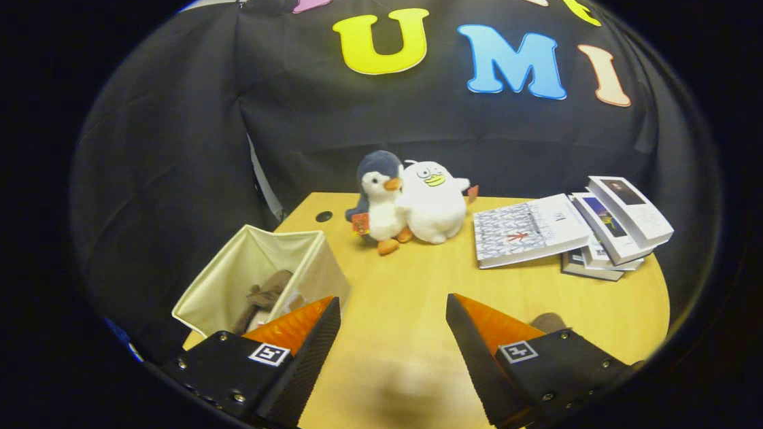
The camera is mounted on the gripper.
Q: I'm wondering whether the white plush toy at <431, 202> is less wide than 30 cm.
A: yes
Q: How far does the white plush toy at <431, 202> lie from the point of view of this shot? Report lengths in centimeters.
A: Approximately 44.7 cm.
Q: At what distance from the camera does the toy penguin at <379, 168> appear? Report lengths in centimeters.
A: That's 42.4 cm.
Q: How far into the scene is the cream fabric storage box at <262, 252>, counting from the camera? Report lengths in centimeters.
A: About 40.0 cm.
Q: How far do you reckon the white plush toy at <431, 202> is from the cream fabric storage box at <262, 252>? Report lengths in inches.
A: Looks like 14.6 in.
